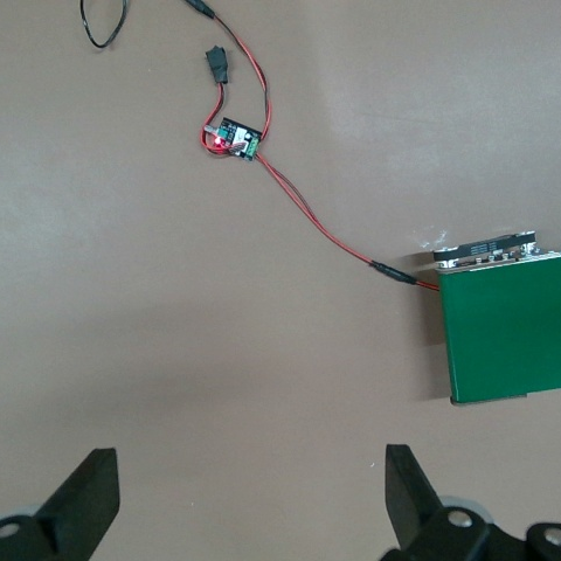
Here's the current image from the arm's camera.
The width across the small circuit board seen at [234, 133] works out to five centimetres.
